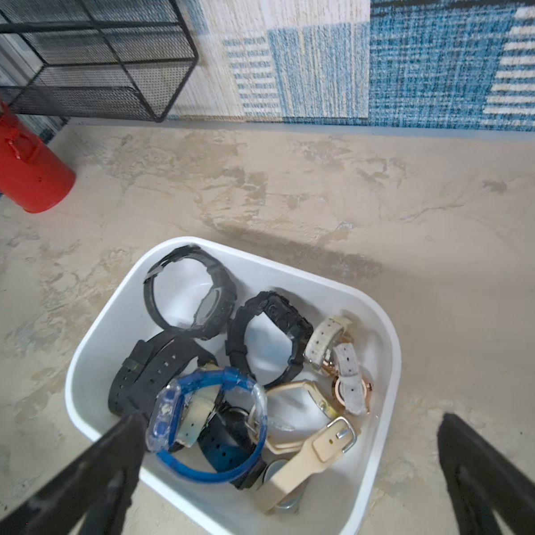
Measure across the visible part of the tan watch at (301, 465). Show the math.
True span ≈ 8.4 cm
Endpoints: (256, 503), (351, 425)
Span in pixels = √((351 - 256)² + (503 - 425)²) = 123 px
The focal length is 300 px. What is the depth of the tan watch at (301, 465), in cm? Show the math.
Distance from the camera = focal length × true span / span in pixels = 300 × 8.4 / 123 = 20.5 cm
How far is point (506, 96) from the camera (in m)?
0.36
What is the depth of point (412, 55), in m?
0.36
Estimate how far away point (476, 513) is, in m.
0.08
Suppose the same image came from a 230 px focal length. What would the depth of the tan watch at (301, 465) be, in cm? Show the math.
Distance from the camera = focal length × true span / span in pixels = 230 × 8.4 / 123 = 15.7 cm
